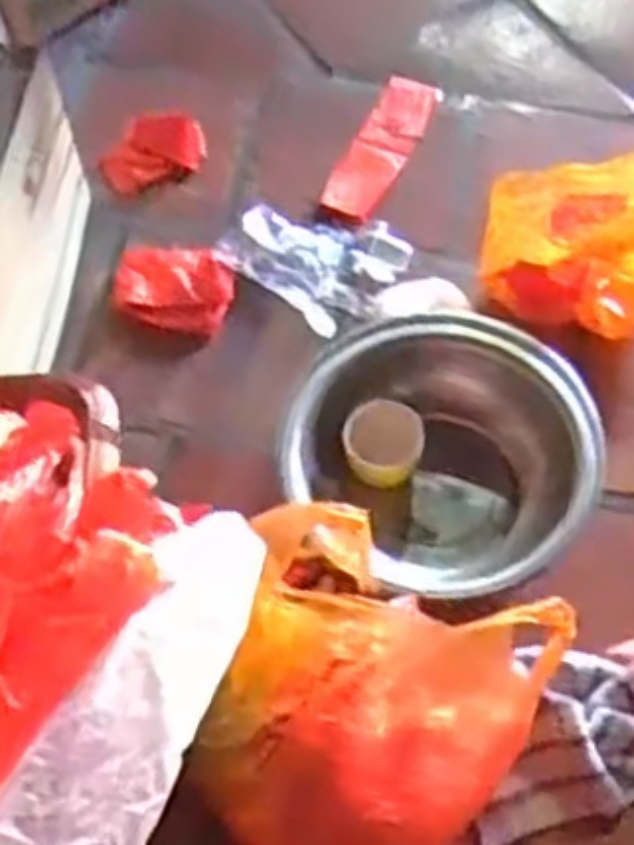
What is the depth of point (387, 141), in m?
1.658
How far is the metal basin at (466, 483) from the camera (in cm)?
134.2
